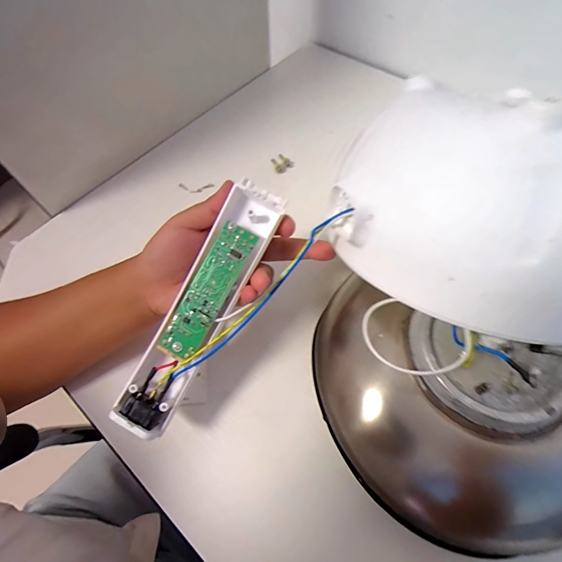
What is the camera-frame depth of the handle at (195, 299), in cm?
25.5
